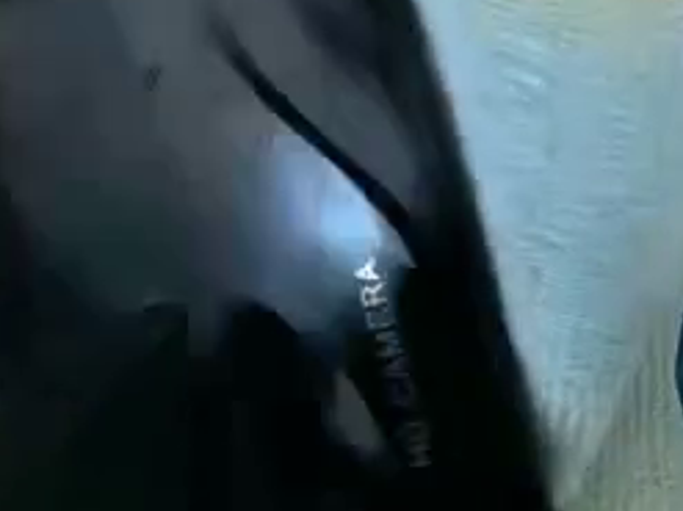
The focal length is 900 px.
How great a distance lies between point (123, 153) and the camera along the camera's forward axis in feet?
0.408

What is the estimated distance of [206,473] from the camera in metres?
0.122

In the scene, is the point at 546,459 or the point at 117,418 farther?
the point at 546,459

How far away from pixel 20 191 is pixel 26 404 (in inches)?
2.40

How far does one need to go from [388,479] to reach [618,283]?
0.040m

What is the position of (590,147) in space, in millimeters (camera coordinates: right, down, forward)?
(32, -14, 115)

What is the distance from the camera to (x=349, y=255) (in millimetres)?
118

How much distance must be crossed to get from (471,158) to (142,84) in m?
0.047

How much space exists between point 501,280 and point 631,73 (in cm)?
3.2

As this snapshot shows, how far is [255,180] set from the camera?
120 mm

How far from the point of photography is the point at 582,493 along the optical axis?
131 mm

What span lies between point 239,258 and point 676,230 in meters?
0.058

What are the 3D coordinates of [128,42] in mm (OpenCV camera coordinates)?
(-30, -30, 124)

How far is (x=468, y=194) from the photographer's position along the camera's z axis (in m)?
0.117

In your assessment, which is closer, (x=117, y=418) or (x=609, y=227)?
(x=117, y=418)

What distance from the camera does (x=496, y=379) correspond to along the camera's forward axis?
0.388 ft

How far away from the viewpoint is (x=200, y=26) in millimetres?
121

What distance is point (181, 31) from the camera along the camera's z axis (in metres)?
0.122

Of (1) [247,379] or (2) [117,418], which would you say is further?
(1) [247,379]

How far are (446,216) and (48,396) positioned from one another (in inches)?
2.29

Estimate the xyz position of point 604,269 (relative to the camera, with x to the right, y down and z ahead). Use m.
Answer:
(0.035, 0.002, 0.117)
